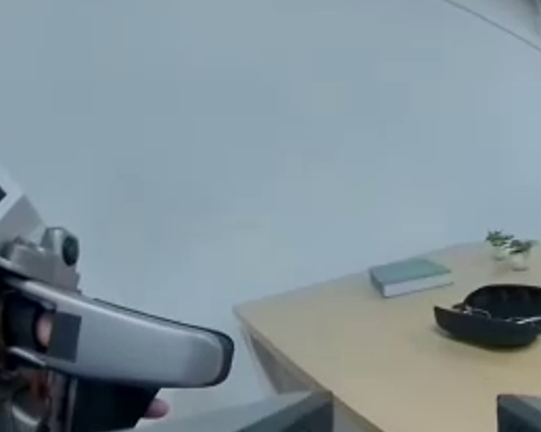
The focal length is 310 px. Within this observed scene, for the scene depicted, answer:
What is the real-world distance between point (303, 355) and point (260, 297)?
23.39 inches

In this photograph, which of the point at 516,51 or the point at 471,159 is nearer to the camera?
the point at 471,159

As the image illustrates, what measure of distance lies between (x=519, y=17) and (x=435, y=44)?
127.9 cm

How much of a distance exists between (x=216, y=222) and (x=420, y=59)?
1.222m

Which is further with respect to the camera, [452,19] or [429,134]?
[452,19]

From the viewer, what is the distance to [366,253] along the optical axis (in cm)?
116.0

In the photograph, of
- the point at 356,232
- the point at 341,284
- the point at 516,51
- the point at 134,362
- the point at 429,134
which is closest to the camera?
the point at 134,362

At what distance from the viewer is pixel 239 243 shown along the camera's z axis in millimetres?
1048

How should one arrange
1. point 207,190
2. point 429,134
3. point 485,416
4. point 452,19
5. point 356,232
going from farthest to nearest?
point 452,19 > point 429,134 > point 356,232 > point 207,190 > point 485,416

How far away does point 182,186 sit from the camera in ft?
3.360

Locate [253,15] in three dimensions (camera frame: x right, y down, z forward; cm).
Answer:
(-11.0, -73.8, 114.1)

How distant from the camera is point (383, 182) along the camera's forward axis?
122.0 centimetres

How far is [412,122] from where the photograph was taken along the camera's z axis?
51.14 inches

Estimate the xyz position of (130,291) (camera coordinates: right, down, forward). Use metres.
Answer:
(-0.413, 0.206, 0.954)

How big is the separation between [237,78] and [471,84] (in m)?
1.281

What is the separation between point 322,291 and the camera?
0.892 meters

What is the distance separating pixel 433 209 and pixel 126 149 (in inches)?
46.96

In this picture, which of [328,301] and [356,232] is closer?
[328,301]

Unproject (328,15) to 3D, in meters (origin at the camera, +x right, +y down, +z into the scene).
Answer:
(0.183, -0.848, 1.231)

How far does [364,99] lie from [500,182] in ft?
3.177

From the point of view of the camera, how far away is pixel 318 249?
1113 mm

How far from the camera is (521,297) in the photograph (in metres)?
0.344

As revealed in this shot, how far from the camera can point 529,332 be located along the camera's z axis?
246mm
